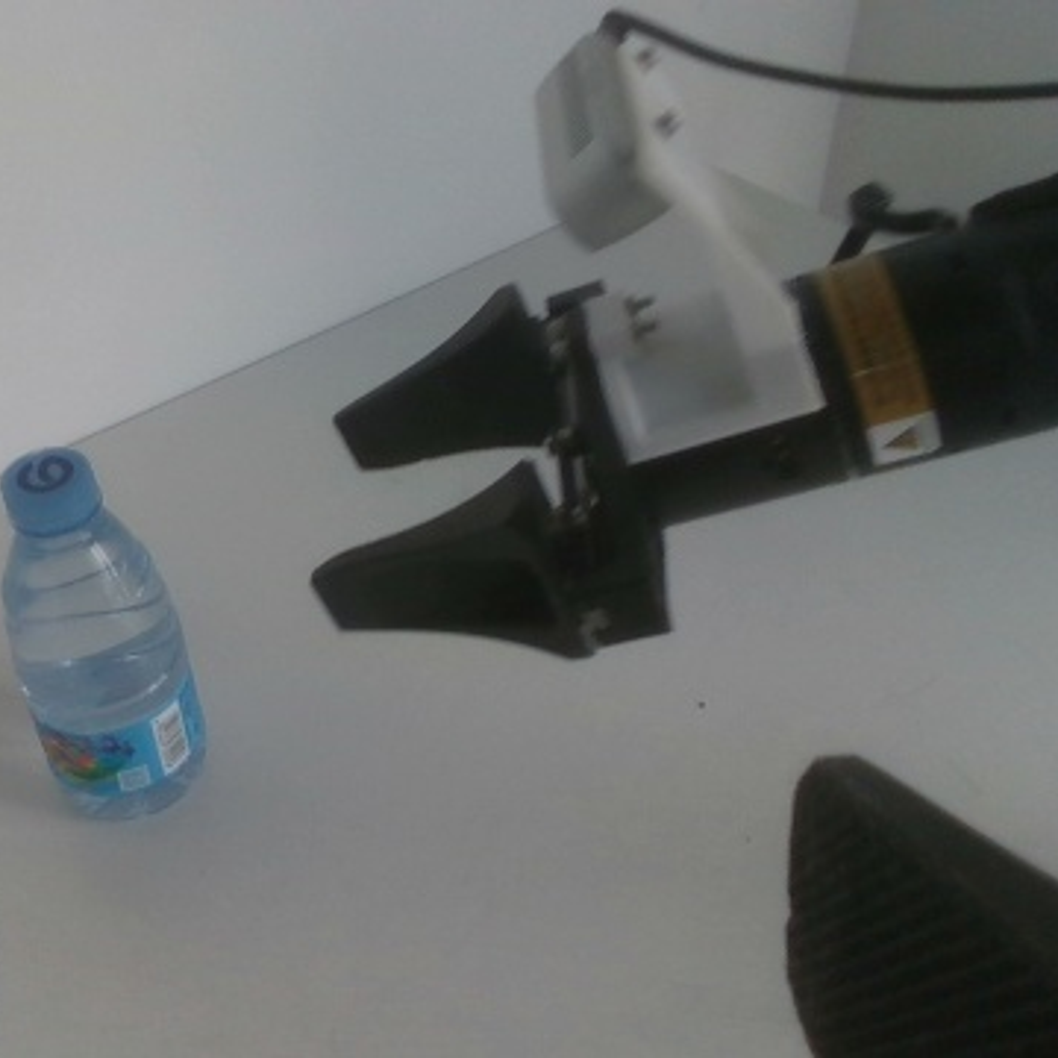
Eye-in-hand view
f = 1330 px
I need the width of the bottle at (98, 642). (in centimetres) 6.2 cm wide.
The bottle at (98, 642) — depth, in centimetres? Close to 48.5 cm.
